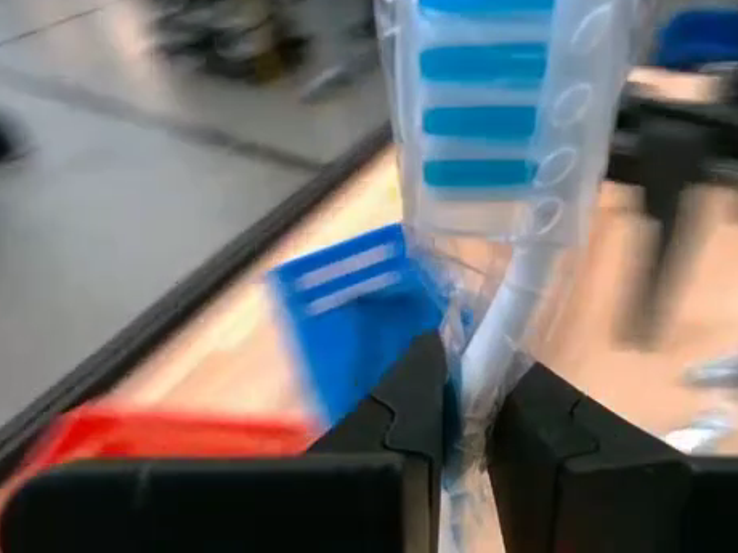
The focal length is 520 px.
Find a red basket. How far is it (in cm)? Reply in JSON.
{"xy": [105, 431], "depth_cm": 30.6}
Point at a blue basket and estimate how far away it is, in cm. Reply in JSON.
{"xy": [361, 303], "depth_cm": 41.3}
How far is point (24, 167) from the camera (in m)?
2.458
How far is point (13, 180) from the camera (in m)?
2.375
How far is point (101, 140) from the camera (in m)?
2.604
